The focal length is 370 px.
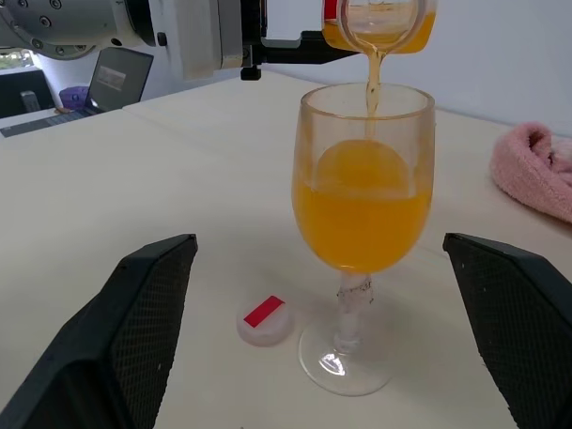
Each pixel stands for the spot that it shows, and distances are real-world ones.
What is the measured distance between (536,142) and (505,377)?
0.355m

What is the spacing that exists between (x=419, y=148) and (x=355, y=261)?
2.30 inches

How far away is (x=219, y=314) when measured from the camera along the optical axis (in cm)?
27.4

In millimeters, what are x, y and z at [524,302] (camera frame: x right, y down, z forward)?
(46, 17, 71)

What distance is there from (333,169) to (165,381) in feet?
0.357

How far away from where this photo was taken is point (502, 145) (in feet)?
1.222

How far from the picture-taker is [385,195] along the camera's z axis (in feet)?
0.523

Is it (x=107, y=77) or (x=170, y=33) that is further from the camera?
(x=107, y=77)

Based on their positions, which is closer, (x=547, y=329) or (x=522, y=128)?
(x=547, y=329)

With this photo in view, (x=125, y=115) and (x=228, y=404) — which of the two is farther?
(x=125, y=115)

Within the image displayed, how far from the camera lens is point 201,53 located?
0.546 ft

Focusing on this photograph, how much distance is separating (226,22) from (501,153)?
12.86 inches

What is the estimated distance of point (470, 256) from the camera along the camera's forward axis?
91 mm

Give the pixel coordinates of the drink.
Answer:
(361, 216)

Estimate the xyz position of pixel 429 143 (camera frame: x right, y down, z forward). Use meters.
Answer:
(0.065, -0.032, 0.168)

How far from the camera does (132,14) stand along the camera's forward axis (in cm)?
18.0

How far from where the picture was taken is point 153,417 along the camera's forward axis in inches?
2.83

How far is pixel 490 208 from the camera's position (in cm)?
37.8
